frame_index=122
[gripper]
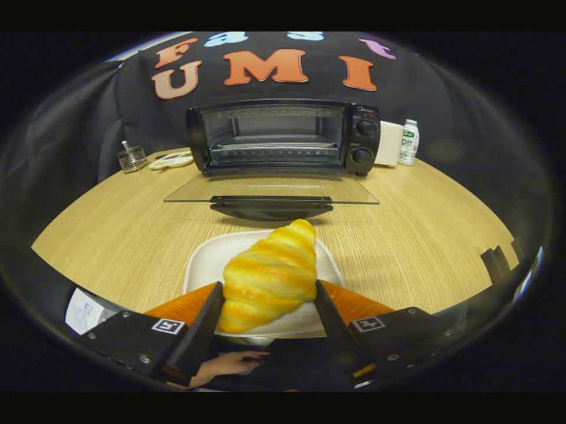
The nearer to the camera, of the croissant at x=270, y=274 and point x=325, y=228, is the croissant at x=270, y=274.
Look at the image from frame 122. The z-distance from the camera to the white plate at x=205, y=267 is 6.9 inches.
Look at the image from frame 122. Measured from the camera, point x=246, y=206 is 9.0 inches away.
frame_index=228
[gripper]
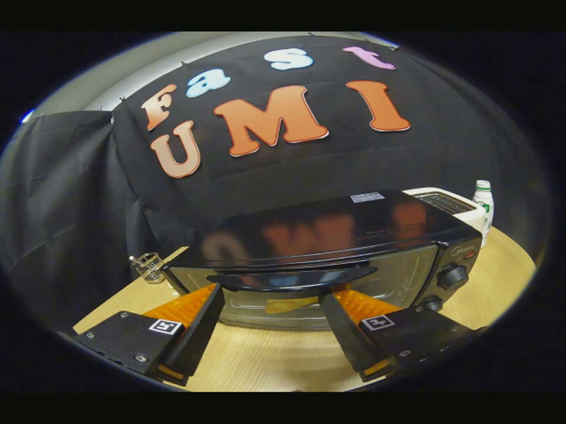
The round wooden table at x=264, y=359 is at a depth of 8.1 inches.
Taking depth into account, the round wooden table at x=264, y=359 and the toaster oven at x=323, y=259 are 8.5 inches apart.
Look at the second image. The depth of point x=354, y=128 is 24.2 inches.
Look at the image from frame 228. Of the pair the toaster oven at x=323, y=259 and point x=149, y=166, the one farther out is point x=149, y=166.
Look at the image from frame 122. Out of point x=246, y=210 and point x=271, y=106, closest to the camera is point x=246, y=210.
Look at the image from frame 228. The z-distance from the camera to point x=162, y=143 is 29.7 inches.
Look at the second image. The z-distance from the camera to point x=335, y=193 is 28.9 inches.
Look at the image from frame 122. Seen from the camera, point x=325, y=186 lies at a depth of 13.4 inches.
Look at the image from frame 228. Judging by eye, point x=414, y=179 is 25.3 inches from the camera.
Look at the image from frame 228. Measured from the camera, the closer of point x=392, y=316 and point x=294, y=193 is point x=392, y=316.
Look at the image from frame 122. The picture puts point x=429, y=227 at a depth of 9.3 inches.
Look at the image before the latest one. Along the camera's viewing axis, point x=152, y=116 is 29.3 inches out.
